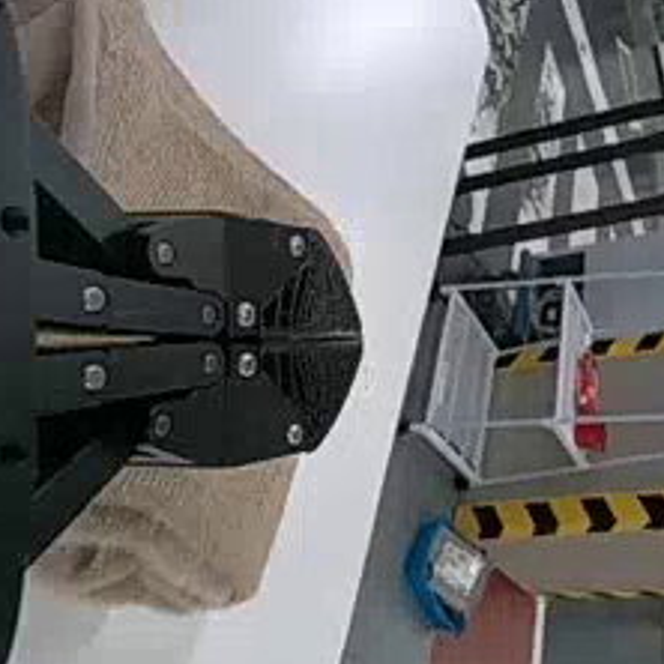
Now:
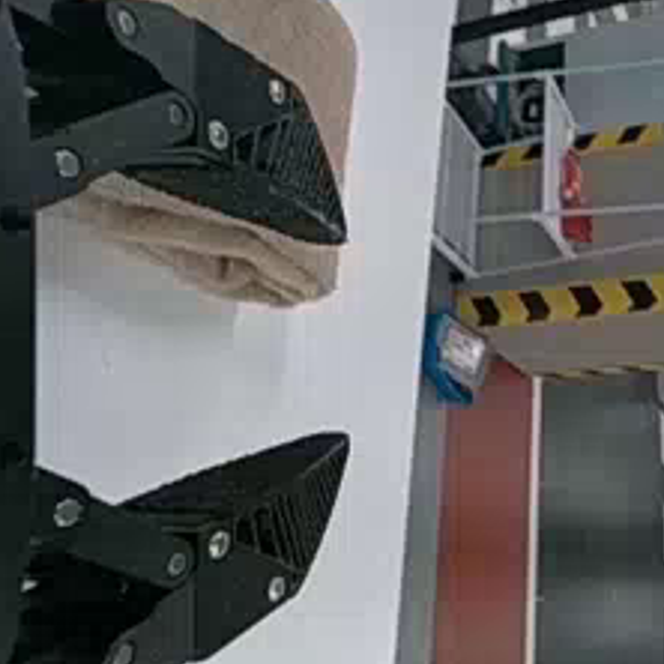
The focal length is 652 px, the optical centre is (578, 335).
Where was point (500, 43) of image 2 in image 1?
[523, 251]
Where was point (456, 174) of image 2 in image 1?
[468, 372]
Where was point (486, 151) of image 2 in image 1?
[501, 352]
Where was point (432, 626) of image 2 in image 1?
out of view
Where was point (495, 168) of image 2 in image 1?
[508, 370]
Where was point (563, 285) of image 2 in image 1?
[574, 497]
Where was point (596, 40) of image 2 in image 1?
[616, 250]
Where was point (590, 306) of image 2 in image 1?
[603, 521]
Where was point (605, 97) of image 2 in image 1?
[625, 302]
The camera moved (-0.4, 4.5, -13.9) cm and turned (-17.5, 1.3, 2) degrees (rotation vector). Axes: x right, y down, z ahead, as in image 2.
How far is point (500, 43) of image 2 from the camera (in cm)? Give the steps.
Match in image 1: (523, 251)
Lens distortion: small
Without the rotation = (523, 251) rotated by (17.5, -1.3, -2) degrees = (495, 35)
Parallax in y = 35 − 43 = -8 px, too small to triangulate
Estimated depth ≈ 283.3 cm
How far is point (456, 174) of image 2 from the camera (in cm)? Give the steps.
Match in image 1: (468, 372)
Lens distortion: small
Without the rotation = (468, 372) rotated by (17.5, -1.3, -2) degrees = (447, 173)
Parallax in x = 447 − 456 = -9 px, too small to triangulate
Estimated depth ≈ 234.6 cm
